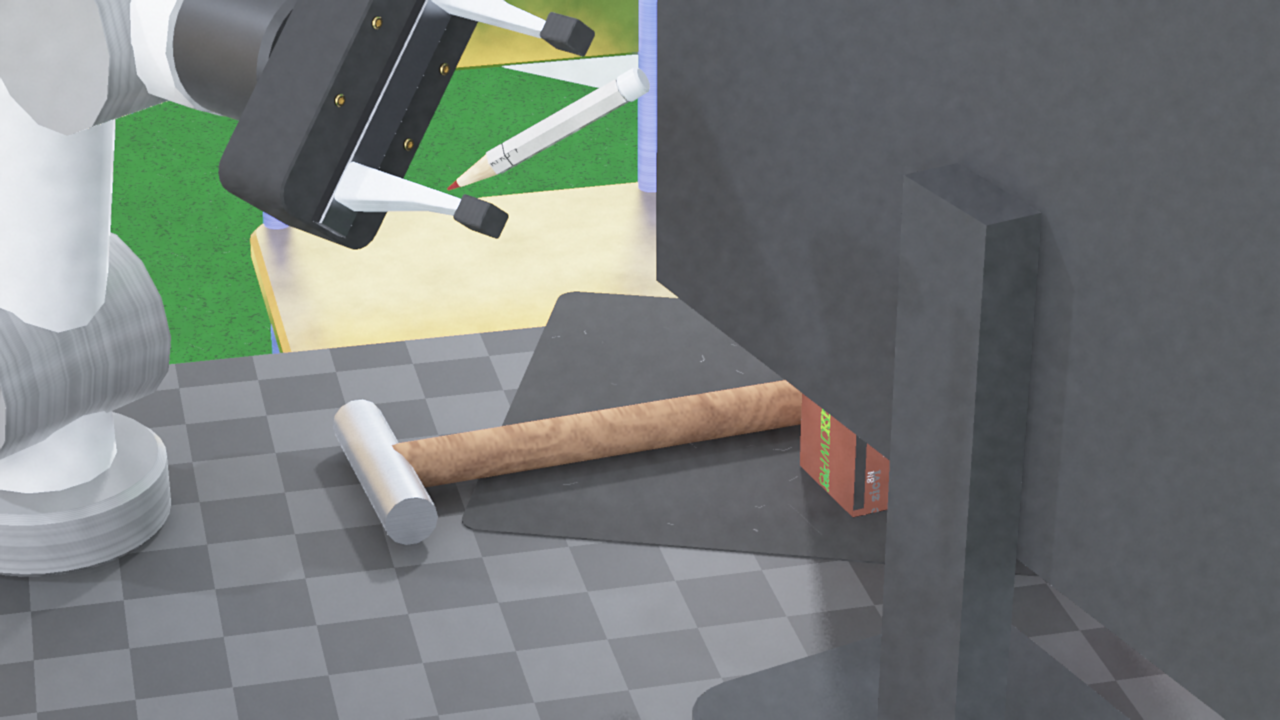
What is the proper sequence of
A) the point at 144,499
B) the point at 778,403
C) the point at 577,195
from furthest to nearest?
the point at 577,195
the point at 778,403
the point at 144,499

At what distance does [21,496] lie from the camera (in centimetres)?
129.0

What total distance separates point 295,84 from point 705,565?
37.2 centimetres

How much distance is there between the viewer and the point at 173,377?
1482 millimetres

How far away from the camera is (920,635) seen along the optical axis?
1.082 m

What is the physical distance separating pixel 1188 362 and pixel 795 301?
0.896ft

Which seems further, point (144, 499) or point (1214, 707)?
point (144, 499)

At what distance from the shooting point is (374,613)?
126.0 cm

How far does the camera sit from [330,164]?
1042 millimetres

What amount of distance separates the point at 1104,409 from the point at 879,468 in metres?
0.358

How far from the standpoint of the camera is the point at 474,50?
257.9cm

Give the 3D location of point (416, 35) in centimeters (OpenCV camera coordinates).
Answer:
(-8.8, -12.8, 104.8)

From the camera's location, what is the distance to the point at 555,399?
1.455m

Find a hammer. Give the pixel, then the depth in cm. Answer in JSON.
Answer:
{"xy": [538, 445], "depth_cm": 136.8}

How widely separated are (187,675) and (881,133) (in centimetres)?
40.9

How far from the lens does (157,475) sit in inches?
51.79

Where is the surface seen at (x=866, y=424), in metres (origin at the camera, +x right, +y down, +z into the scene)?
(0.097, 0.028, 1.138)

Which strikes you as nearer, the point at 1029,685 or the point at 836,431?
the point at 1029,685
